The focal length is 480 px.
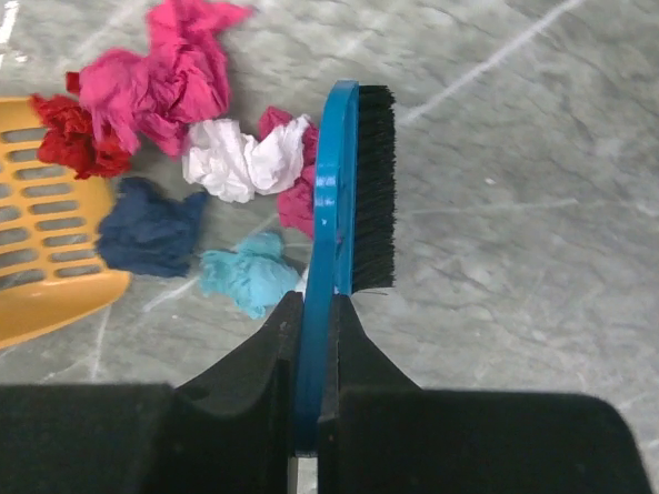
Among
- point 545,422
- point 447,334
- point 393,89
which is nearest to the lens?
point 545,422

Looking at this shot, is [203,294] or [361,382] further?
[203,294]

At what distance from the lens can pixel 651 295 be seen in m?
0.27

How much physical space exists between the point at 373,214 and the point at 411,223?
36mm

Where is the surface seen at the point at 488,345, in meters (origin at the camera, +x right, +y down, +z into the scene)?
(0.091, 0.056, 0.274)

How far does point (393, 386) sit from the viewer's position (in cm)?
8.0

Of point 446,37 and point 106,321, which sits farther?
point 106,321

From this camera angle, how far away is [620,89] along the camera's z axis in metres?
0.21

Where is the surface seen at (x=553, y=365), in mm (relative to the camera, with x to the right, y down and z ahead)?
(133, 70, 283)

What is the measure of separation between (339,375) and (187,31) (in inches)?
6.36

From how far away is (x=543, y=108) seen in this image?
216 millimetres

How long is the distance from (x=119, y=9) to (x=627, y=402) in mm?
350

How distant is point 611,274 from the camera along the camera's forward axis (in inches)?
10.14

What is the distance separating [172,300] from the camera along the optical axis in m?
0.25

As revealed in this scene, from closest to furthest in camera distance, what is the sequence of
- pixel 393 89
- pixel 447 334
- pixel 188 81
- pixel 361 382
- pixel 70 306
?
pixel 361 382 → pixel 188 81 → pixel 393 89 → pixel 70 306 → pixel 447 334

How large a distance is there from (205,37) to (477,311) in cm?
19.1

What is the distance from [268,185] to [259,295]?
5.8 centimetres

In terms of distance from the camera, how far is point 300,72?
0.669 feet

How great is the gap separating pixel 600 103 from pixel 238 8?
165 mm

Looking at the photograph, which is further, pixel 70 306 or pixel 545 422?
pixel 70 306

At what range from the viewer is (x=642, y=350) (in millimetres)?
282

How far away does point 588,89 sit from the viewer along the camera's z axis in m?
0.21

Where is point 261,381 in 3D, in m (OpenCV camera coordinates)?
(-0.011, 0.023, 0.082)
